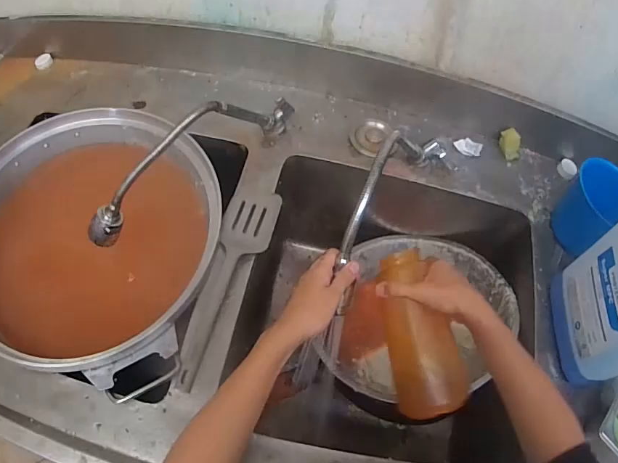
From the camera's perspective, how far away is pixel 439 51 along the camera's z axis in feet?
2.341

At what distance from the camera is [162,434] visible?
1.659 feet

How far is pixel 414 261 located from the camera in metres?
0.560

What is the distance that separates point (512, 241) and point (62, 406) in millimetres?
800

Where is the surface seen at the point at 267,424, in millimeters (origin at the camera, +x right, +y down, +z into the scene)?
(-79, 370, 802)

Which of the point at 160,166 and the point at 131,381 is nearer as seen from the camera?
the point at 131,381

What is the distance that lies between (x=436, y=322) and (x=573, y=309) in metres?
0.239

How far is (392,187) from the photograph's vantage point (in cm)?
96.2

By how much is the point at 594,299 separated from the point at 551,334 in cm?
12.0

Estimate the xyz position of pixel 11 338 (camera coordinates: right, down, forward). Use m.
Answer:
(-0.457, 0.157, 0.561)

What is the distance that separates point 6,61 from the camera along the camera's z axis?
0.821 metres

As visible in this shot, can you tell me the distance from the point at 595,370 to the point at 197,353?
548 millimetres

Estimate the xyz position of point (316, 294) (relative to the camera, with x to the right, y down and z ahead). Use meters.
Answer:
(0.009, 0.071, 0.496)

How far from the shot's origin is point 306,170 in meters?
0.811

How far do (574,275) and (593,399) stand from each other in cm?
20.3

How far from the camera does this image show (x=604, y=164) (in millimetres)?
638

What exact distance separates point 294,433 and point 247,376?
450mm

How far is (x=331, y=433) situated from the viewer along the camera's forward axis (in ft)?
2.600

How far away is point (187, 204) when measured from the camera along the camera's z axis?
0.668 metres
